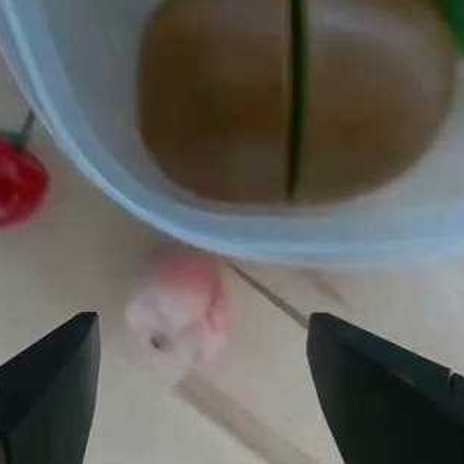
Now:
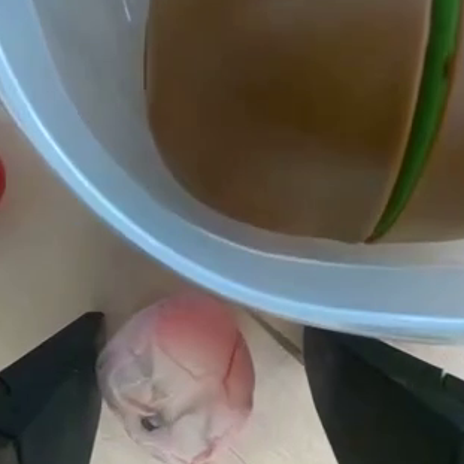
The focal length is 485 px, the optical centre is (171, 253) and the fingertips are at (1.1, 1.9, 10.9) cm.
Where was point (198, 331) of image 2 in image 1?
[188, 279]
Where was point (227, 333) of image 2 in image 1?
[209, 279]
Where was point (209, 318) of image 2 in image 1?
[196, 270]
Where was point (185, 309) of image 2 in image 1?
[179, 264]
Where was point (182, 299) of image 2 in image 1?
[177, 257]
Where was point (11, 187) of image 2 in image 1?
[54, 186]
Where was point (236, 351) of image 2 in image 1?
[216, 291]
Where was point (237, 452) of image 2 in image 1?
[221, 358]
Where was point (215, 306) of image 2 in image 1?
[201, 261]
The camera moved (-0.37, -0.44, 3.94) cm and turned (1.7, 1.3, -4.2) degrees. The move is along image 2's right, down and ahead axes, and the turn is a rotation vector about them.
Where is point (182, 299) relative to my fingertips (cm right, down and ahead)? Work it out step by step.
Match in image 1: (177, 257)
Lens distortion: small
Corrected for the turn = (177, 257) rotated by (-1.7, -1.3, 4.2) degrees = (165, 271)
Disparity in y = 271 - 299 = -28 px
Pixels from centre = 271 - 253 = 18 px
Depth = (focal length * move down - pixels from centre * move ahead) / disparity = (485 * (-0.44) - 18 * 3.94) / (-28) = (-213.4 - 70.92) / (-28) = -284.32 / (-28) = 10.2 cm
Right of the camera = (x - centre x) * depth / focal length = (182 - 171) * 10.2 / 485 = 0.2 cm
Down from the camera = (y - centre y) * depth / focal length = (299 - 253) * 10.2 / 485 = 1.0 cm
From the fingertips = (right, down, depth) - fingertips = (0.2, 1.0, 10.2) - (1.1, 1.9, 10.9) = (-0.9, -0.9, -0.7) cm
If I closed now, would that point be between the fingertips? maybe
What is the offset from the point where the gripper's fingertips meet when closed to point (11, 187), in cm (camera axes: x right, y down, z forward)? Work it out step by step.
Match in image 1: (54, 186)
Lens distortion: small
Corrected for the turn = (54, 186) rotated by (-1.7, -1.3, 4.2) degrees = (47, 191)
Disparity in x = 47 - 11 = 36 px
Pixels from centre = 47 - 171 = -124 px
Depth = (focal length * move right - pixels from centre * move ahead) / disparity = (485 * (-0.37) - (-124) * 3.94) / 36 = (-179.45 - (-488.56)) / 36 = 309.11 / 36 = 8.6 cm
Right of the camera = (x - centre x) * depth / focal length = (11 - 171) * 8.6 / 485 = -2.8 cm
Down from the camera = (y - centre y) * depth / focal length = (187 - 253) * 8.6 / 485 = -1.2 cm
From the fingertips = (right, down, depth) - fingertips = (-2.8, -1.2, 8.6) - (1.1, 1.9, 10.9) = (-3.9, -3.1, -2.3) cm
If I closed now, would that point be between the fingertips? no
